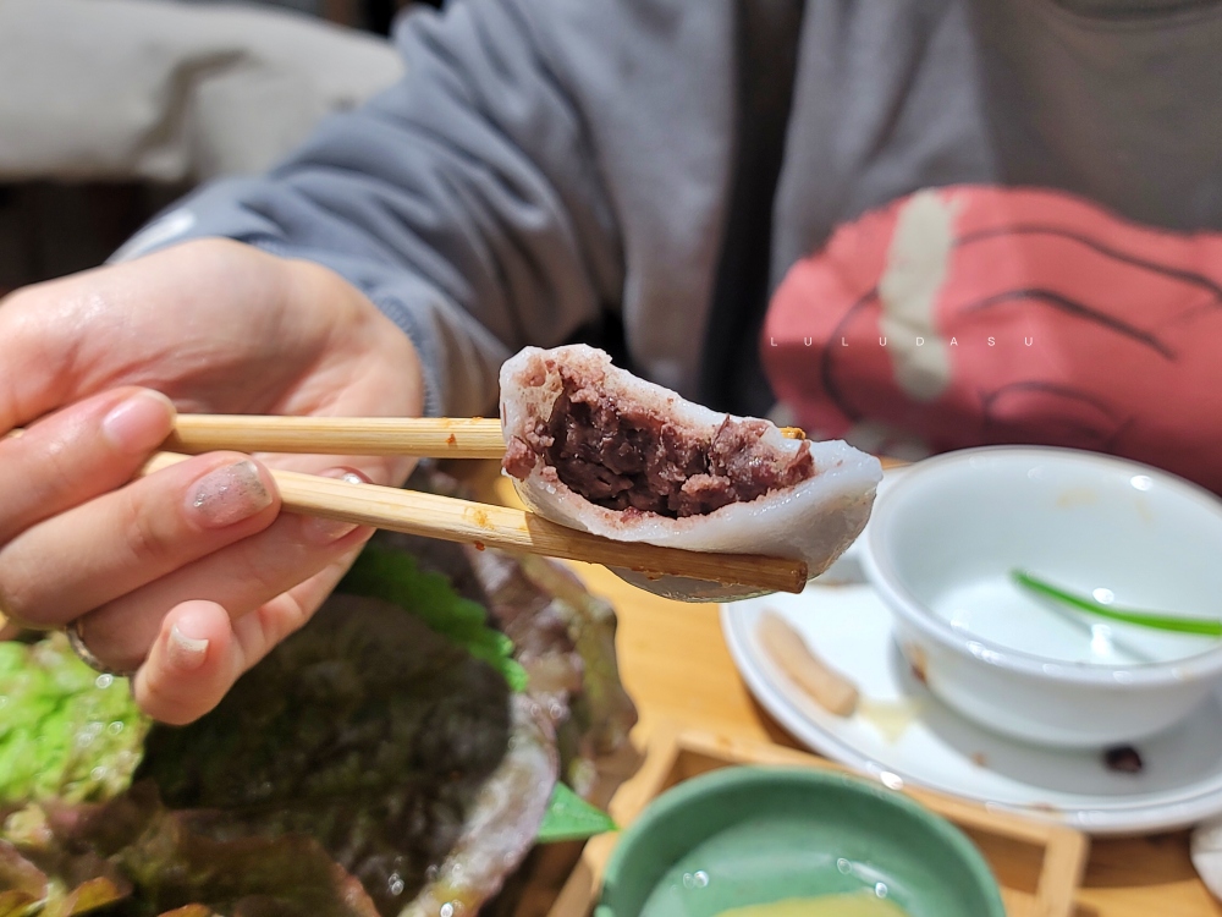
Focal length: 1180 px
The straight-line distance between the bamboo chopstick located at (508, 531) and the white glutinous rice wrapper located at (721, 528) is 38 millimetres.
Along the camera's viewing axis, the white glutinous rice wrapper is 186 millimetres out.
Seen from the camera, the red bean filling lies at a depth of 200 millimetres.
Measured in 3D, the distance from pixel (451, 745) to the red bean filling located at (653, 457) is 92 millimetres.
The direct distance between pixel (512, 523) and pixel (545, 663) works out to 81 millimetres.
Out of pixel (451, 745) and the bamboo chopstick located at (508, 531), closest to the camera is the bamboo chopstick located at (508, 531).
